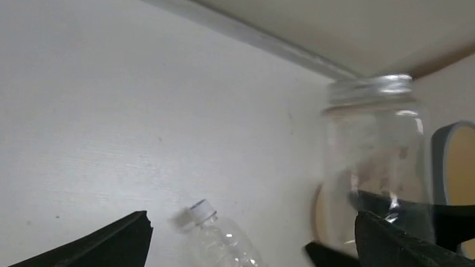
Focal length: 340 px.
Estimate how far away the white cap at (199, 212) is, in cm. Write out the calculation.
Real size ≈ 2.9 cm
Edge pixels: (192, 218), (210, 204)
Size in pixels = √((210 − 192)² + (218 − 204)²) = 23 px
Depth = focal length × real size ÷ size in pixels = 340 × 2.9 ÷ 23 = 42.9 cm
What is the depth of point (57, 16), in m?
0.423
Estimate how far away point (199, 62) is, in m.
0.536
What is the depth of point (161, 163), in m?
0.464
